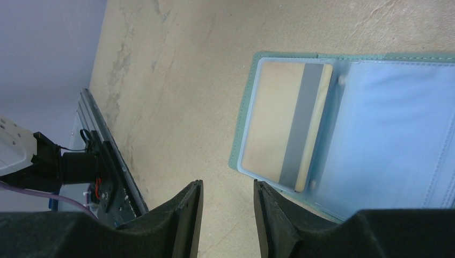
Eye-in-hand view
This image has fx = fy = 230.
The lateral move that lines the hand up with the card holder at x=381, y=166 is 3.3 in right.
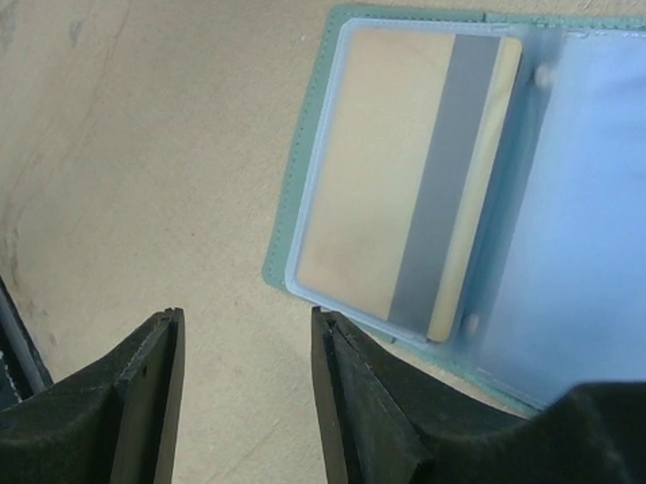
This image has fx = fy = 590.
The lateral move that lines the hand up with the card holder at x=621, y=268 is 3.4 in right.
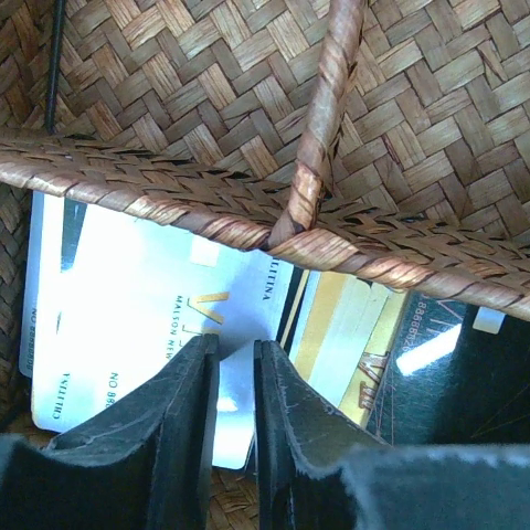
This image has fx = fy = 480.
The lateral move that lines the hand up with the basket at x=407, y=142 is 2.1 in right.
